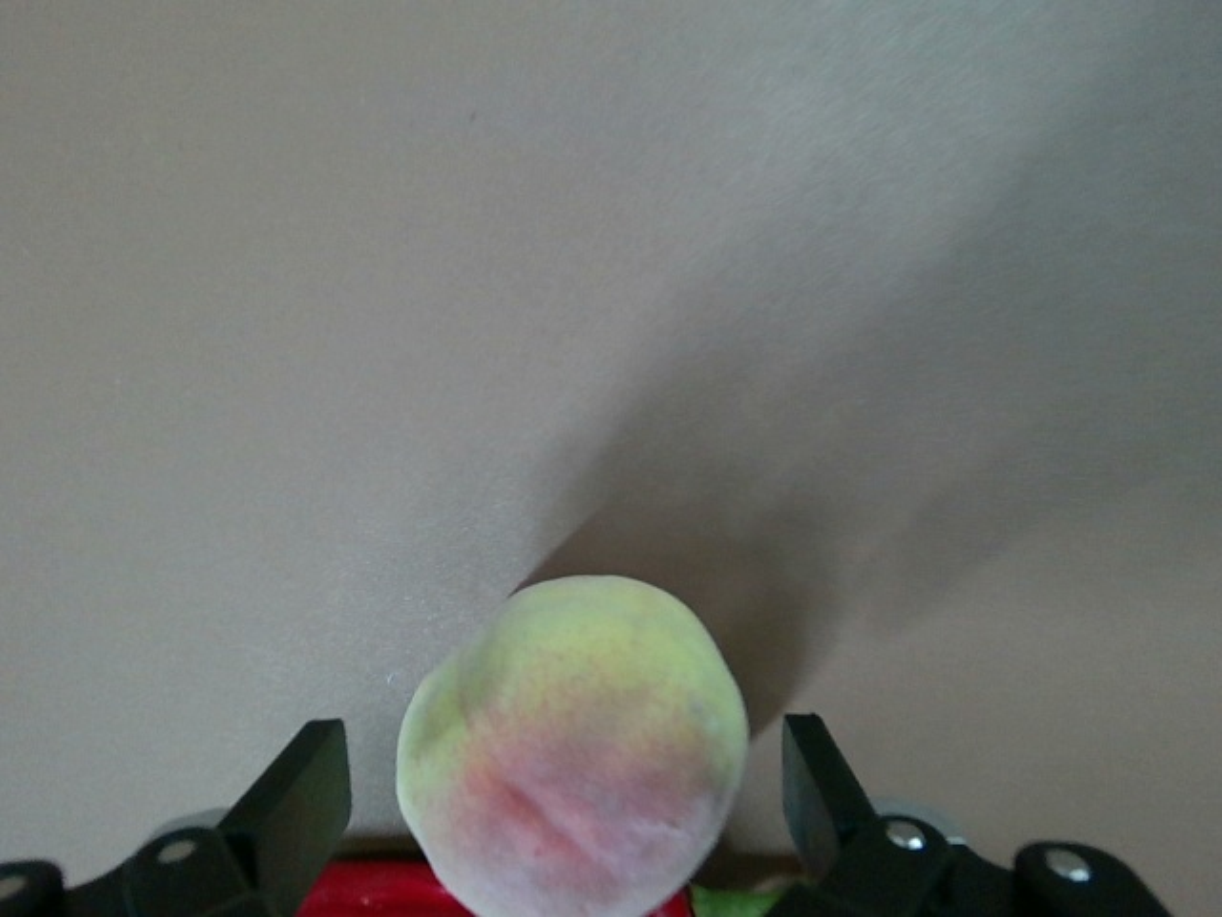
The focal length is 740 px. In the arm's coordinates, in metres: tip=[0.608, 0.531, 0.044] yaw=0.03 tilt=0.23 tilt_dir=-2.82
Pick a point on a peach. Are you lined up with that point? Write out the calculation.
Peach: at (569, 747)
Going straight down, the gripper lands at: (566, 730)
Offset right in the picture ≈ 0.004 m
Offset up in the picture ≈ 0.004 m
Picture right, in the arm's axes = (cos(yaw), sin(yaw)) = (cos(0.03), sin(0.03)) = (1.000, 0.030)
Picture up, in the arm's axes = (-sin(yaw), cos(yaw)) = (-0.030, 1.000)
Move = offset right · picture right + offset up · picture up = 0.004 · (1.000, 0.030) + 0.004 · (-0.030, 1.000) = (0.004, 0.004) m
New position = tip + move = (0.608, 0.531) + (0.004, 0.004) = (0.612, 0.535) m
Length of the move = √(0.004² + 0.004²) = 0.006 m
Lined up (within 0.02 m)? 0.006 < 0.02, so yes
